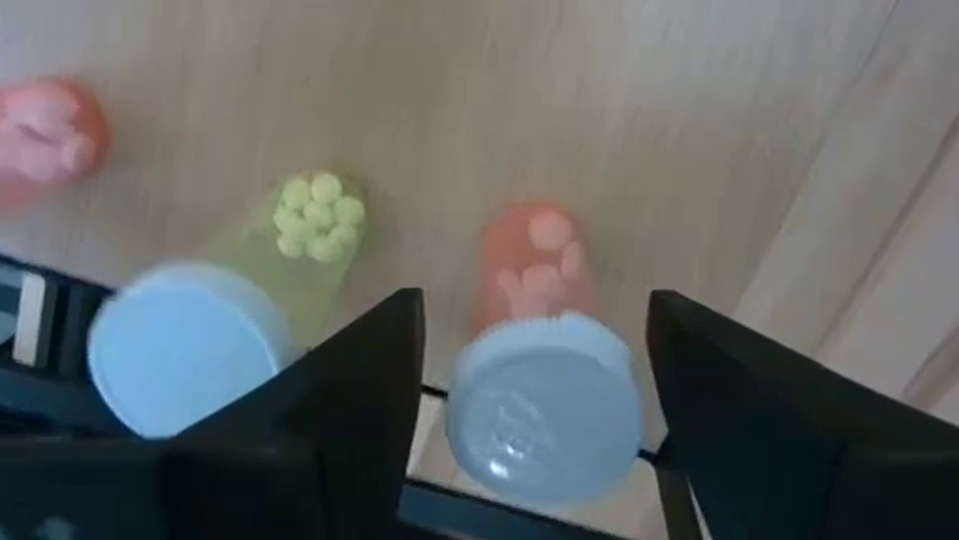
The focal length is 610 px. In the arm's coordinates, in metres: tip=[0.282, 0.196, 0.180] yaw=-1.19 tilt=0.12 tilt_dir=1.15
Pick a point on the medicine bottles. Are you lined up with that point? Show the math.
Medicine bottles: at (533, 356)
Going straight down, the gripper lands at: (539, 315)
Gap right in the picture ≈ -0.001 m
Gap up in the picture ≈ 0.009 m (as if seen from straight overhead; perspective puts the point's pixel below the landing spot)
Picture right, in the arm's axes = (cos(yaw), sin(yaw)) = (cos(-1.19), sin(-1.19)) = (0.372, -0.928)
Picture up, in the arm's axes = (-sin(yaw), cos(yaw)) = (0.928, 0.372)
Move = gap right · picture right + gap up · picture up = -0.001 · (0.372, -0.928) + 0.009 · (0.928, 0.372) = (0.008, 0.004) m
Goal = tip + move = (0.282, 0.196) + (0.008, 0.004) = (0.290, 0.200) m
Distance to move = √(0.008² + 0.004²) = 0.009 m
Lined up (within 0.02 m)? 0.009 < 0.02, so yes
